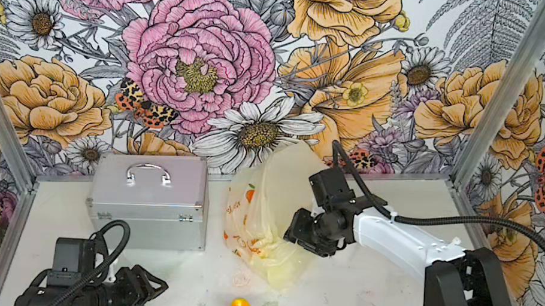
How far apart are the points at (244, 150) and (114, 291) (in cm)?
62.3
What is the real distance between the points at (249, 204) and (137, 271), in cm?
40.1
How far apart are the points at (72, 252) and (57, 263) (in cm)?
2.7
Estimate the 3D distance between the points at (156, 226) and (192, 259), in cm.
12.3
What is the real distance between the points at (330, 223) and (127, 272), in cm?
35.2
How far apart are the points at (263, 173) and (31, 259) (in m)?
0.590
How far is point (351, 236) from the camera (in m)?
0.739
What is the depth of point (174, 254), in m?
1.063
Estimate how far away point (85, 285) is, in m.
0.704
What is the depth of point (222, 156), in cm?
124.4
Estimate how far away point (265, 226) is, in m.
1.031
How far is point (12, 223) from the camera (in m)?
1.211
